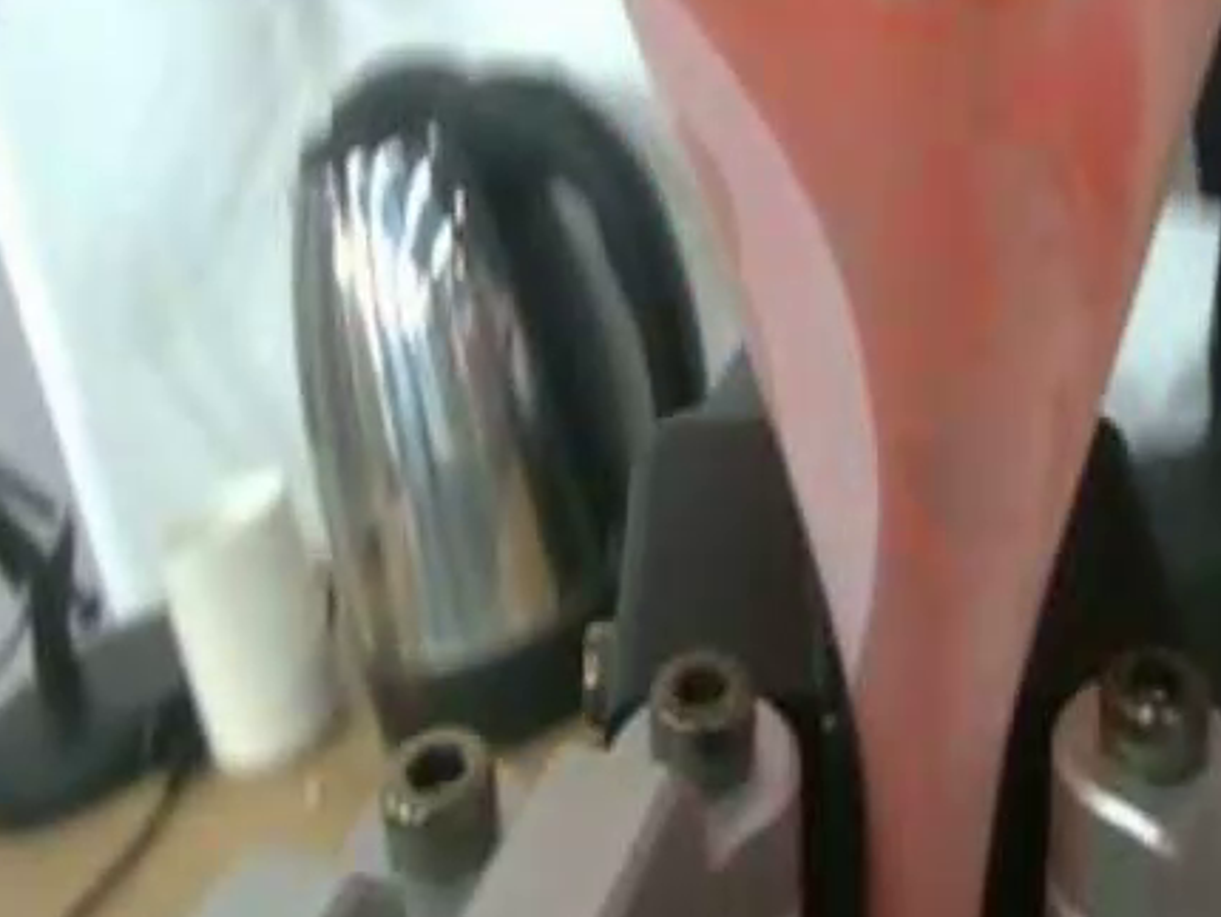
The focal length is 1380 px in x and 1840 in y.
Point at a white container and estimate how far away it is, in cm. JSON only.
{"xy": [245, 580], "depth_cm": 67.5}
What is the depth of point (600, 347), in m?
0.662
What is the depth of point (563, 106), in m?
0.613
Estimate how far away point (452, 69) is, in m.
0.641
